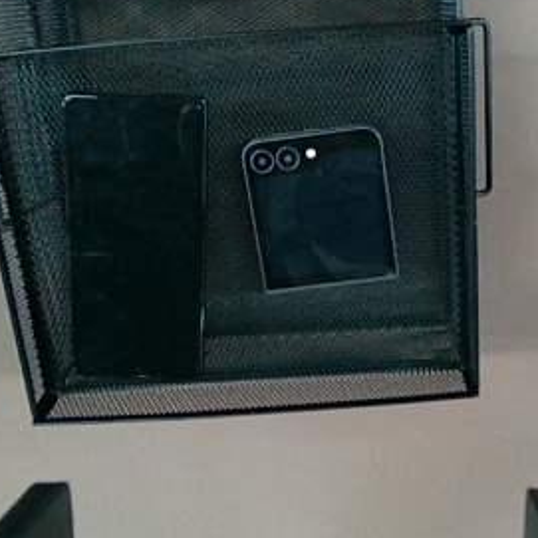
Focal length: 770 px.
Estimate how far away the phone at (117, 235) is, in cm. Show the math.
Physical span: about 7.2 cm
Edges: (70, 235), (203, 237)
Span in pixels = sqrt((203 - 70)^2 + (237 - 235)^2) = 133 px
Depth = focal length * physical span / span in pixels = 770 * 7.2 / 133 = 41.7 cm
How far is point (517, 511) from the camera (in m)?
0.62
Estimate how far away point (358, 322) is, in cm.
53.0
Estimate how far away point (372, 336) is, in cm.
49.4
